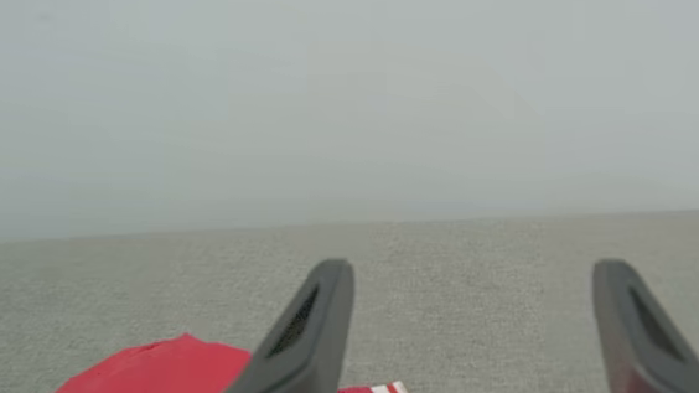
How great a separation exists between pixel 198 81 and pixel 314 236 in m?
0.237

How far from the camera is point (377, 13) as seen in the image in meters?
0.578

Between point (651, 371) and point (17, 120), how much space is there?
750mm

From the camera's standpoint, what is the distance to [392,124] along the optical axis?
626 millimetres

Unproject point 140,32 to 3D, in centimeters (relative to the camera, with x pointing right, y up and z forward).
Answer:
(-19.6, 15.6, 63.6)

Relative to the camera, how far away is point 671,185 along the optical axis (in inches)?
23.38

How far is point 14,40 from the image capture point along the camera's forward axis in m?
0.667

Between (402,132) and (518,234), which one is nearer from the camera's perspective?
(518,234)

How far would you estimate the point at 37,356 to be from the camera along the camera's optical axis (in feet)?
1.325

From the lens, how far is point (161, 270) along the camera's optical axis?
48.1cm

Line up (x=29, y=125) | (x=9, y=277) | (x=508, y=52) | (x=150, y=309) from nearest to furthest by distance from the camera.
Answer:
(x=150, y=309), (x=9, y=277), (x=508, y=52), (x=29, y=125)

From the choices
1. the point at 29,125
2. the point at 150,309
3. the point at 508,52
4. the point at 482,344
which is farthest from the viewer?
the point at 29,125

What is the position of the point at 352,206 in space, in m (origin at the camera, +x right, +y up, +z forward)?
(0.004, -0.011, 0.677)

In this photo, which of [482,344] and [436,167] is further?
[436,167]

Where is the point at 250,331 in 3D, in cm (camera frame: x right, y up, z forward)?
(-6.0, -8.4, 38.6)

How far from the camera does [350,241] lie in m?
0.480

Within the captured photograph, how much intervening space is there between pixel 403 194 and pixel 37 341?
36.4 cm

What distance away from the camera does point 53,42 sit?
2.162ft

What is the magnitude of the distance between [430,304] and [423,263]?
5.3cm

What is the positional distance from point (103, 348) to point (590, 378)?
0.294m

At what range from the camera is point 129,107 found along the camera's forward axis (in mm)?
676

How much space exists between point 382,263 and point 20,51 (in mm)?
458

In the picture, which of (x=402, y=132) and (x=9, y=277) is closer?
(x=9, y=277)
